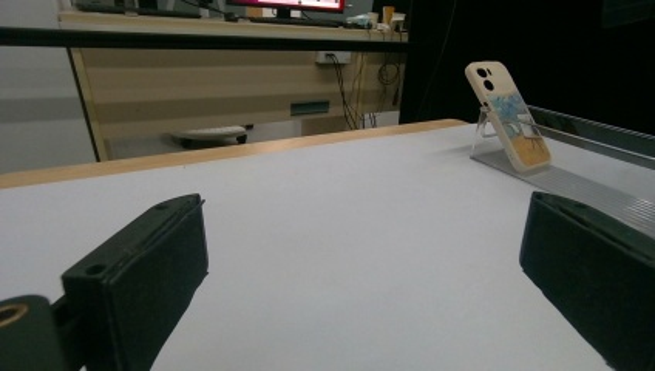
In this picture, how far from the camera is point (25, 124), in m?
That's 1.10 m.
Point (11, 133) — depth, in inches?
Roughly 43 in from the viewpoint.
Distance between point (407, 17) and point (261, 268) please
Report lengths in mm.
Just about 1580 mm.
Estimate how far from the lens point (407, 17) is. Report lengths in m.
Roughly 1.53 m from the viewpoint.
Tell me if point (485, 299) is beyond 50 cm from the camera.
no
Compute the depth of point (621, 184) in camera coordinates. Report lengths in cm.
The depth is 42 cm.
